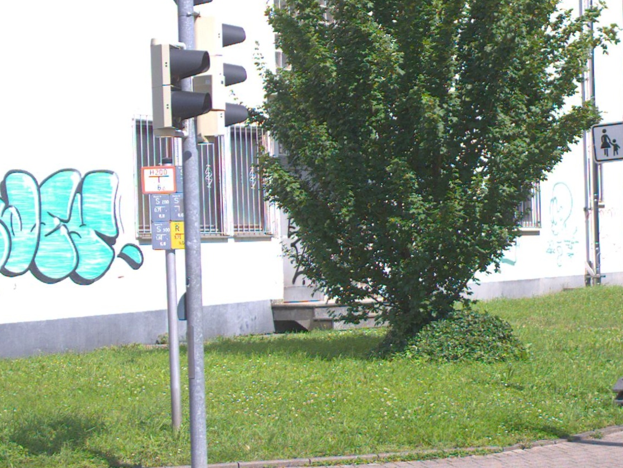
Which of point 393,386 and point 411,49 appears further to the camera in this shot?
point 411,49

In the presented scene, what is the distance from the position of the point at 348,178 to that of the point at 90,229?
5.42 meters

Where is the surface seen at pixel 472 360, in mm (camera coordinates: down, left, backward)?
(1242, -1594, -18765)

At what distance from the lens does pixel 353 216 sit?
2018 centimetres

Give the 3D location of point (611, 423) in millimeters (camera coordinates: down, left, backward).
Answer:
(1451, -2305, -14555)

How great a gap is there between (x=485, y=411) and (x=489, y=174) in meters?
4.36

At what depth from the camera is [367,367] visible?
18.2m

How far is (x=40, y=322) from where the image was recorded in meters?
22.6

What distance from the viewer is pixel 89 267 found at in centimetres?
2340

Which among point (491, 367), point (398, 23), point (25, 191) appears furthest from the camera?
point (25, 191)

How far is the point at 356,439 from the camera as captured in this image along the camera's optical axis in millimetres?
13946

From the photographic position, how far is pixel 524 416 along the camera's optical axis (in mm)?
14717

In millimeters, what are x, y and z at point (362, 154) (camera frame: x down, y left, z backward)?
(-804, -514, -19298)

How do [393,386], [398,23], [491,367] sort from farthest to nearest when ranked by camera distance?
[398,23]
[491,367]
[393,386]

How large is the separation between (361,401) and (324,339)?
7.73 meters

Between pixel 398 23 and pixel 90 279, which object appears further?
pixel 90 279

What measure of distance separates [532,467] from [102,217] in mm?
11143

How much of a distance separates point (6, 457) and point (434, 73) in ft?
23.2

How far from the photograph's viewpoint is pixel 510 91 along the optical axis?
727 inches

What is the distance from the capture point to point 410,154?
1911cm

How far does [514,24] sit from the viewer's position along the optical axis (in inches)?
728

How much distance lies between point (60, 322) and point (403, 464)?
10.3 m
